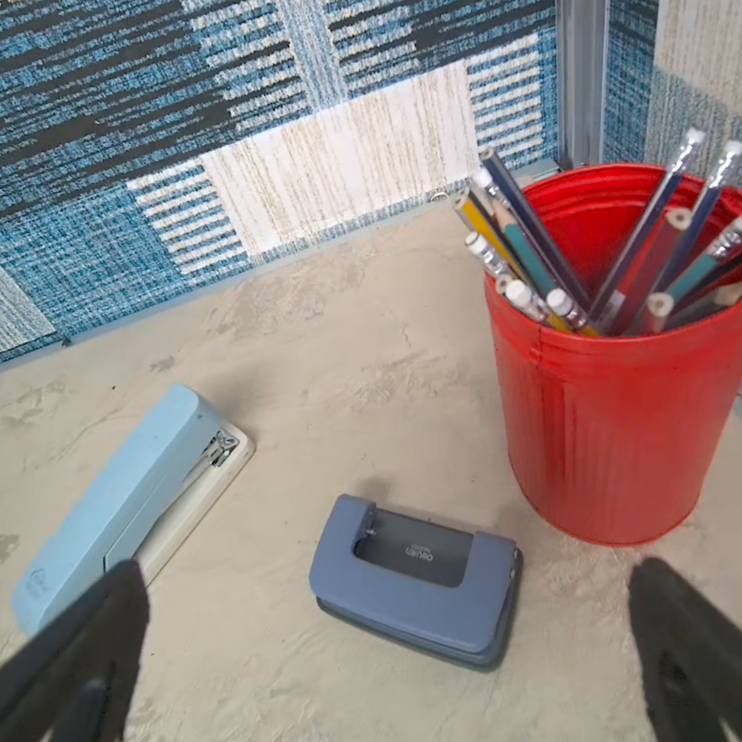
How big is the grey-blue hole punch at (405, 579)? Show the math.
Physical size ≈ 10.9 cm
Edges: (314, 554), (513, 610)
Size in the image = sqrt((513 - 314)^2 + (610 - 554)^2) = 207 px
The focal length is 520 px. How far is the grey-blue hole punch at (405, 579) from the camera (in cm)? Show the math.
Depth = focal length * physical size / size in the image = 520 * 10.9 / 207 = 27.4 cm
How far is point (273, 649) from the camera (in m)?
0.291
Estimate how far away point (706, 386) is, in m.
0.195
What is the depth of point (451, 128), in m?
0.509
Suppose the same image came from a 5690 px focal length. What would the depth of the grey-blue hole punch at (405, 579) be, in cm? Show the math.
Depth = focal length * physical size / size in the image = 5690 * 10.9 / 207 = 299.6 cm
